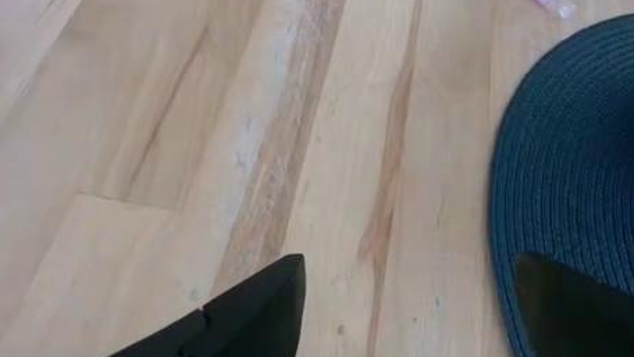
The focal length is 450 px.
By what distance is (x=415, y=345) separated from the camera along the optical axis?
18.5cm

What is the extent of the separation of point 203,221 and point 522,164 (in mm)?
162

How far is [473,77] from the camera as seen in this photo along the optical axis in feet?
0.846

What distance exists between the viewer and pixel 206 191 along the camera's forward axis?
0.213 meters

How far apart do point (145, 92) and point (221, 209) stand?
7.7cm

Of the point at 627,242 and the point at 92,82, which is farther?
the point at 92,82

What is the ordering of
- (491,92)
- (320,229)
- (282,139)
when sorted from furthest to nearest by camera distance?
(491,92)
(282,139)
(320,229)

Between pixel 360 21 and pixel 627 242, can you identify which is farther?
pixel 360 21

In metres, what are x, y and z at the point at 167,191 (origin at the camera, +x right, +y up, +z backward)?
(-0.067, -0.006, -0.212)

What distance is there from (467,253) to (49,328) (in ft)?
0.580

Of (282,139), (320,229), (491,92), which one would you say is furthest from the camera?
(491,92)

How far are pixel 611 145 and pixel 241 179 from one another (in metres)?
0.203

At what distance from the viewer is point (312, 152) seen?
0.227 m

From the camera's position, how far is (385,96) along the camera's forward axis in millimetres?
246

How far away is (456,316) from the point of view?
19.1cm

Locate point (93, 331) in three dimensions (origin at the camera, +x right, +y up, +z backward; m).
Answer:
(-0.086, -0.060, -0.183)

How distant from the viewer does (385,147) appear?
0.756 ft

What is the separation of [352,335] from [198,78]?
0.498ft

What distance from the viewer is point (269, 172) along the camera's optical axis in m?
0.220

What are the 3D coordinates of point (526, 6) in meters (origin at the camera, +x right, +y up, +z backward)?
(0.140, 0.116, -0.290)

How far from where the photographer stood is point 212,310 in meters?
0.075

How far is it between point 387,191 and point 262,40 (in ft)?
0.371

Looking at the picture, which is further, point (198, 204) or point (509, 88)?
point (509, 88)
